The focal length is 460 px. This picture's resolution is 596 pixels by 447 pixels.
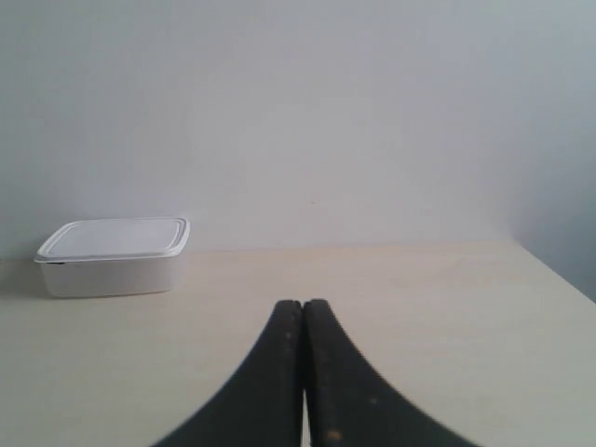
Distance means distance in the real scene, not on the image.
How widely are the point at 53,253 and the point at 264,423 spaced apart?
592mm

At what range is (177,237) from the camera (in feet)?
2.038

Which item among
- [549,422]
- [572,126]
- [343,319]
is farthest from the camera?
[572,126]

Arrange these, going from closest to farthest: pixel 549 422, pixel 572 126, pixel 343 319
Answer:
pixel 549 422 < pixel 343 319 < pixel 572 126

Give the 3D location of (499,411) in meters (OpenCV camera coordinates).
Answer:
(0.180, 0.182, 0.411)

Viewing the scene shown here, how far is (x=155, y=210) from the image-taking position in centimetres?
67.7

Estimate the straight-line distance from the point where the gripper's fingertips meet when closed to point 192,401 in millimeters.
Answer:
349

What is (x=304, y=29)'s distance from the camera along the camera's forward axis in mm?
590

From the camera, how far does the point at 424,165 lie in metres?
0.677

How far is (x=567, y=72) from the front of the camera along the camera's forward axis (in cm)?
63.6

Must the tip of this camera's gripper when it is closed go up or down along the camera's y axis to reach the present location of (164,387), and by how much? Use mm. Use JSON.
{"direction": "down", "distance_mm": 139}

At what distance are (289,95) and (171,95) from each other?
6.15 inches

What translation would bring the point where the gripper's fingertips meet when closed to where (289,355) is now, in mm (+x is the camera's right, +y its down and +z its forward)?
(-3, -5, -32)

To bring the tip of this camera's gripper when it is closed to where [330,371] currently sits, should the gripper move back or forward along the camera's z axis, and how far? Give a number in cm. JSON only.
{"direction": "back", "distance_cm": 3.8}

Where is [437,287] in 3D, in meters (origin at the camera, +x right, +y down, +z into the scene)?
(0.186, 0.108, 0.611)

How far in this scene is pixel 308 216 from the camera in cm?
69.7

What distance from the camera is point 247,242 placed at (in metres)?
0.708

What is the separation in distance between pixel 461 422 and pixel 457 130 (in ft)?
1.318

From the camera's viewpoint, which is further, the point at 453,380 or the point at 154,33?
the point at 154,33

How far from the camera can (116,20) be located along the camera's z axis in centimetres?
57.3

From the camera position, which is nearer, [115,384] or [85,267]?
[115,384]

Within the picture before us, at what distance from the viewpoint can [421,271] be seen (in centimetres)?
65.2

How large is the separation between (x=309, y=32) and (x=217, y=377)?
42.6cm

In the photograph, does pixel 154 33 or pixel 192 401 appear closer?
pixel 192 401

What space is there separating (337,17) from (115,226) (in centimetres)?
41.6

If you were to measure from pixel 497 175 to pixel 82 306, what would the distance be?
1.977 ft

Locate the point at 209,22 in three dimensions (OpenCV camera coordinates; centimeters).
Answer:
(-11.0, -23.0, 58.0)
